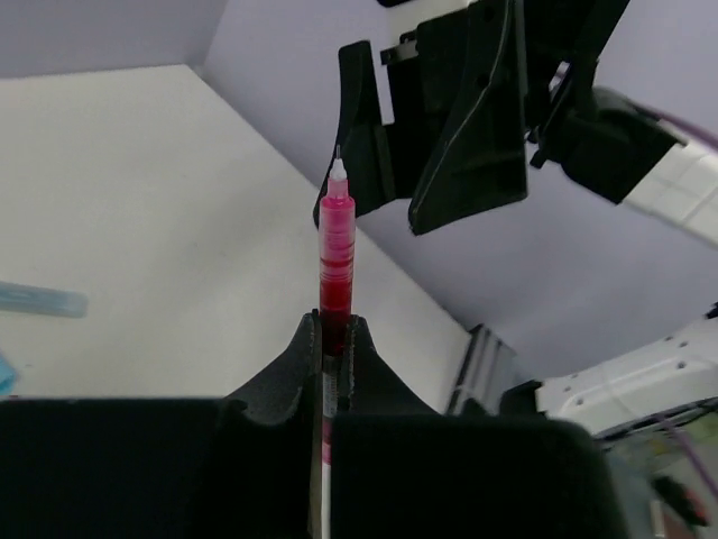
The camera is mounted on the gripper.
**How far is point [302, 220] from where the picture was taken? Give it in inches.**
27.4 in

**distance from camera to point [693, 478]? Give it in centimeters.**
90.1 cm

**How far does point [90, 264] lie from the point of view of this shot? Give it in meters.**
0.448 m

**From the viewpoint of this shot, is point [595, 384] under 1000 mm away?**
Yes

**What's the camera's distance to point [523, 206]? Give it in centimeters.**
70.2 cm

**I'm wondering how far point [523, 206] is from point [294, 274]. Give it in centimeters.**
38.1 cm

